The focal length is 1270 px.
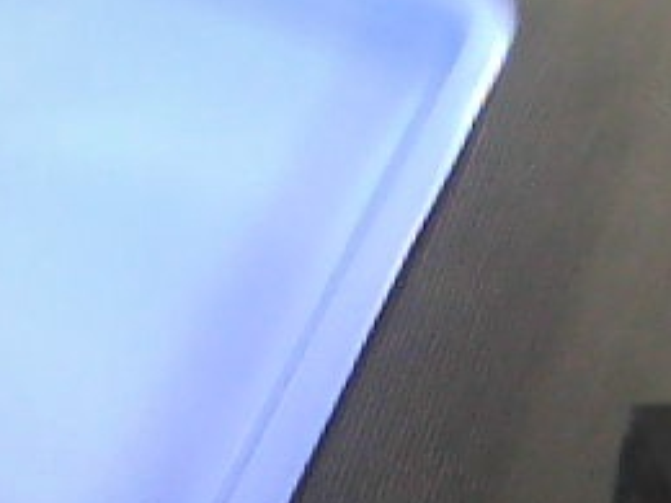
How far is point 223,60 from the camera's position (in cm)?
46.5

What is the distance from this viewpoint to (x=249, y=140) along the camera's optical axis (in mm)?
447

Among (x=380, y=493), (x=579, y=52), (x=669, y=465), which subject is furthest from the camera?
(x=579, y=52)

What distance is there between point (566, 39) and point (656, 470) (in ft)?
1.258

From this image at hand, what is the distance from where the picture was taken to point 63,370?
404 mm

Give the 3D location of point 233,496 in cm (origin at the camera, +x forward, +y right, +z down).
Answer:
(35.5, -2.8, 6.7)

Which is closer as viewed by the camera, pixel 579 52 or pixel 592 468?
pixel 592 468

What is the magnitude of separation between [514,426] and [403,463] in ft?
0.118

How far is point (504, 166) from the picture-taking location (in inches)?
17.61

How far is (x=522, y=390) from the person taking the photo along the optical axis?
0.404m

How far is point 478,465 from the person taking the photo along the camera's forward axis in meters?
0.391

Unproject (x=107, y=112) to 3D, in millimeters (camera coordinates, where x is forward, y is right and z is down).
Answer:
(454, -82, -50)

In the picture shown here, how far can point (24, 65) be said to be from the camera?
18.33 inches

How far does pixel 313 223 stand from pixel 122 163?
0.235 ft

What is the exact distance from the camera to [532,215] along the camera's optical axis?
0.437 meters

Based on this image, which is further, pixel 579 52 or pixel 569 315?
pixel 579 52

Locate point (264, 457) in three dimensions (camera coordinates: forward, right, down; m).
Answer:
(0.361, -0.020, 0.057)

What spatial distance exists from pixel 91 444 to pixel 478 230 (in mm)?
145

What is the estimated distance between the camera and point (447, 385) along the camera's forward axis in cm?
40.5

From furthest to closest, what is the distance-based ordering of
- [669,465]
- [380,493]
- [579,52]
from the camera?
[579,52], [380,493], [669,465]

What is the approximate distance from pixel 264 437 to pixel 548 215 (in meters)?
0.134
